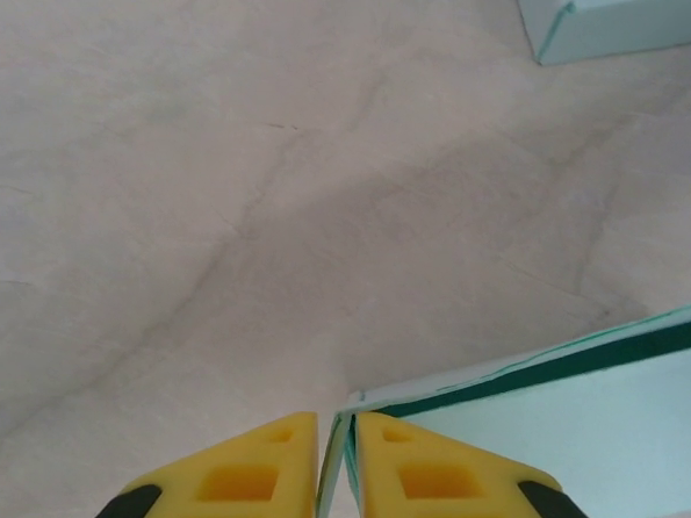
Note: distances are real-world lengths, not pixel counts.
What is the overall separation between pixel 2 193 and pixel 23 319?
0.078 meters

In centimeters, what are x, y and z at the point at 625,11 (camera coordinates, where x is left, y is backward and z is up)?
(-14.0, -23.2, 12.4)

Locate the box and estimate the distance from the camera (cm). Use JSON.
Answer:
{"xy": [562, 415], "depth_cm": 11.7}

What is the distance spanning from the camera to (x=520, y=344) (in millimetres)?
226

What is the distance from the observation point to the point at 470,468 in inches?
2.68

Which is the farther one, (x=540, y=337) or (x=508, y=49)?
(x=508, y=49)

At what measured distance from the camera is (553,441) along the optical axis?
0.117 meters

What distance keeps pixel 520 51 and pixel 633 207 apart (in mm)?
109

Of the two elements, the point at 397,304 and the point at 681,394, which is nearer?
the point at 681,394

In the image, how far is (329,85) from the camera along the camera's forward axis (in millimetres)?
267

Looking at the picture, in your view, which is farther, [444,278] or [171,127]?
[171,127]

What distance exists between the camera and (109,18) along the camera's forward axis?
28.5cm

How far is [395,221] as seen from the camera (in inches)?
9.62

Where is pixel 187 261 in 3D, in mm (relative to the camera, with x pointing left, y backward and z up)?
(85, -243, -2)

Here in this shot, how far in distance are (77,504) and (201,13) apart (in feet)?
0.933

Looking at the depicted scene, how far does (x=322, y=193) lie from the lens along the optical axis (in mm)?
250

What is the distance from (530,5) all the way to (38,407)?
342mm

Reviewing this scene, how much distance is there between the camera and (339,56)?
271mm
